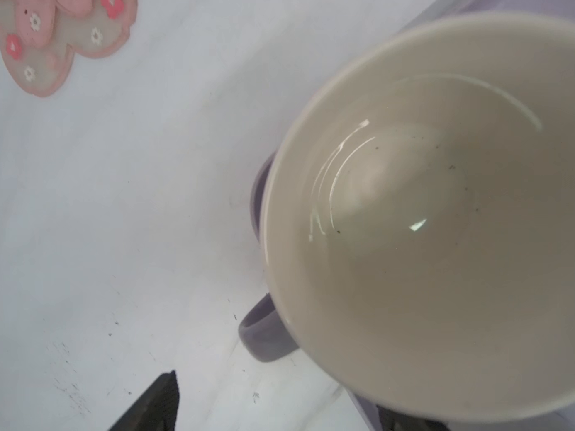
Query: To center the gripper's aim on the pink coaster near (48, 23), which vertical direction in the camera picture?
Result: Up.
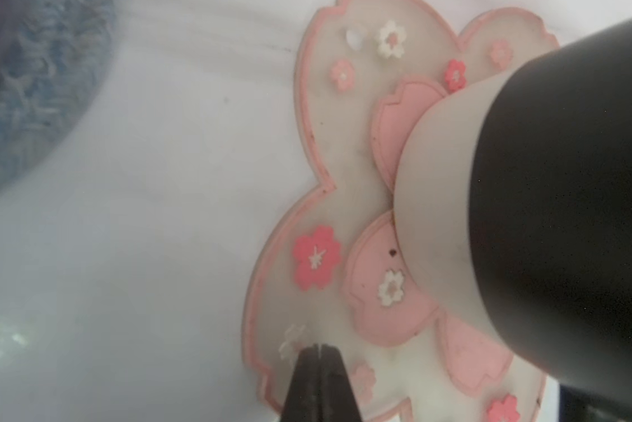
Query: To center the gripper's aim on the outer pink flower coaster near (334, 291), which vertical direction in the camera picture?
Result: Up.
